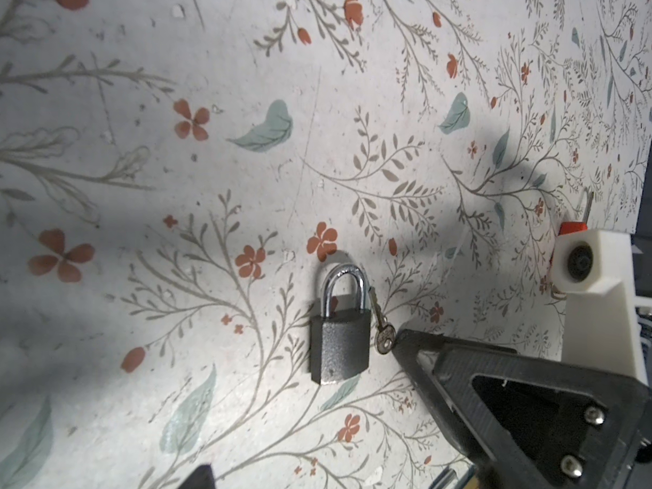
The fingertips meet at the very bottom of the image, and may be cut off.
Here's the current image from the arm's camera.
The along-axis distance from the fingertips to the black padlock works out to 7 cm.
The sideways correction needed to align the end effector with the silver key at (385, 330) is 2 cm right.
Measured along the approach axis, the fingertips are short of the silver key at (385, 330) by 11 cm.
